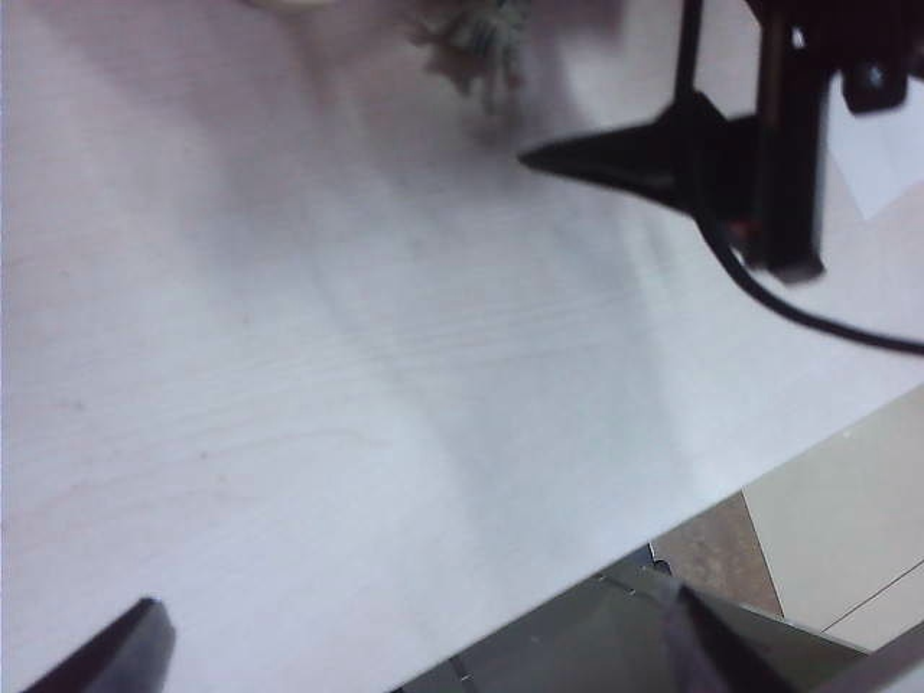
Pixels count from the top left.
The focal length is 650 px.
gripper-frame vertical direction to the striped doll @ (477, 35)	up
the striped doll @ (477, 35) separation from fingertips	21.2 cm
